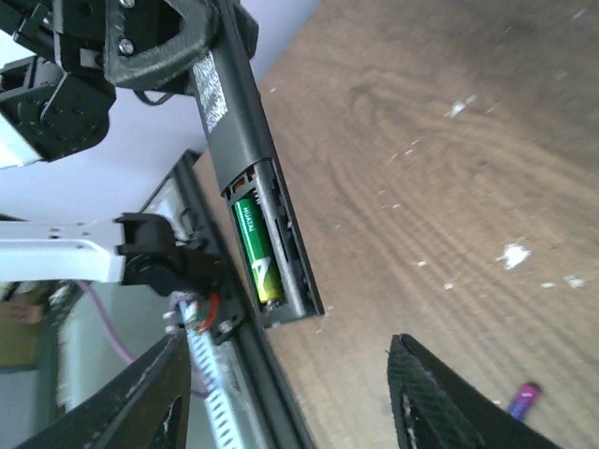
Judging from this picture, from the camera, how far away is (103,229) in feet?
1.371

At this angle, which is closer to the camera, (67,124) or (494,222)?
(67,124)

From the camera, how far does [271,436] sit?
390 mm

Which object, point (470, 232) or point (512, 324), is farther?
point (470, 232)

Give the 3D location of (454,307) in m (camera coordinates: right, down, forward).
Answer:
(0.135, 0.072, 0.313)

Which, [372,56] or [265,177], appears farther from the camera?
[372,56]

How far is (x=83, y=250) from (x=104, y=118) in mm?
167

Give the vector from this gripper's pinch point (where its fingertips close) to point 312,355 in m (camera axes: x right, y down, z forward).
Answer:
(0.014, 0.107, 0.296)

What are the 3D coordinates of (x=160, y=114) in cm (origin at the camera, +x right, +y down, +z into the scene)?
(-25.0, -20.1, 66.3)

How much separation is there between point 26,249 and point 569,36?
1.799ft

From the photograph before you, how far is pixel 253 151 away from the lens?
14.0cm

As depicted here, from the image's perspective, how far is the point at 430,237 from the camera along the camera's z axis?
13.64 inches

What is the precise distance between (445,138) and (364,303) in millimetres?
186

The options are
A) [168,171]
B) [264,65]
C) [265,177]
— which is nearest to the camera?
[265,177]

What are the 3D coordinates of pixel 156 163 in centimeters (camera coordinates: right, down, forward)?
(-28.1, -12.2, 72.5)

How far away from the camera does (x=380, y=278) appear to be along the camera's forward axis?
14.44 inches

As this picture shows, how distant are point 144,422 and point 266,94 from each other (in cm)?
59.6

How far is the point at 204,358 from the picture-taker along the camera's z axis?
0.497 m

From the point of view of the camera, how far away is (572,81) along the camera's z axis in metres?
0.308

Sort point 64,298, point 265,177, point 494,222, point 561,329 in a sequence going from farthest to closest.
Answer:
point 64,298 → point 494,222 → point 561,329 → point 265,177

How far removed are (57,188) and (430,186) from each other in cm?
65.7

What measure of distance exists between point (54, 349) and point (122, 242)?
0.639 meters

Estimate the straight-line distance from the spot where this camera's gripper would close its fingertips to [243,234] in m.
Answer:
0.067

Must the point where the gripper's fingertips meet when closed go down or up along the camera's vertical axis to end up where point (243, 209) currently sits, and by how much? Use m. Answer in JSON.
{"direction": "up", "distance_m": 0.041}

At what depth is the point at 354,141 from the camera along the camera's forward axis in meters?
0.446

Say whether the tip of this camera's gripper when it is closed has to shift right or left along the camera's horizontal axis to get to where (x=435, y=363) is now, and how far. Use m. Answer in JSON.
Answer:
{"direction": "right", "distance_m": 0.026}

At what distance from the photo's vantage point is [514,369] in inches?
10.70
